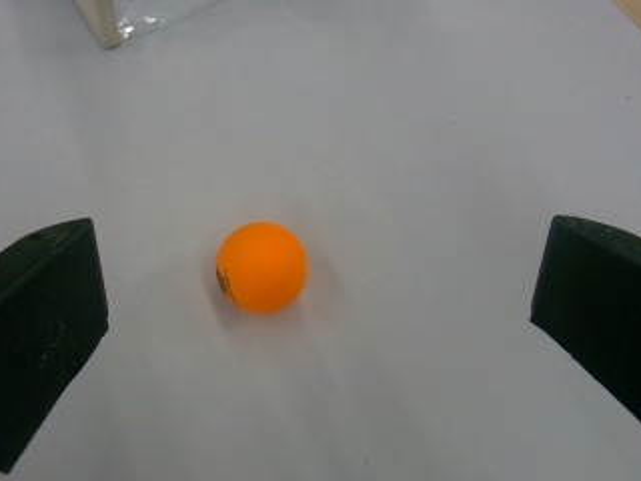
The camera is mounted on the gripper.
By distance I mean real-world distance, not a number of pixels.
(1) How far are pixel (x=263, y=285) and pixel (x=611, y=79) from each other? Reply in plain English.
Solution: It comes to 0.271 metres.
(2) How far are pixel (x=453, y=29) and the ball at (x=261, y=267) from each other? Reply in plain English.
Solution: It comes to 0.221 metres.
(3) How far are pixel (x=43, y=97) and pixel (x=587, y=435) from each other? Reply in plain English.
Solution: It comes to 0.322 metres.
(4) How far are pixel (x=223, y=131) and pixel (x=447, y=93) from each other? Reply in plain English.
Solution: It comes to 0.138 metres.
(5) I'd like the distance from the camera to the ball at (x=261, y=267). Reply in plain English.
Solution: 0.174 metres or so.
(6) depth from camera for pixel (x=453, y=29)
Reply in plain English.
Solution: Pixel (x=453, y=29) sits about 0.293 metres away.
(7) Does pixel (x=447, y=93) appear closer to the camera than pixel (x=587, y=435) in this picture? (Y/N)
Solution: N.
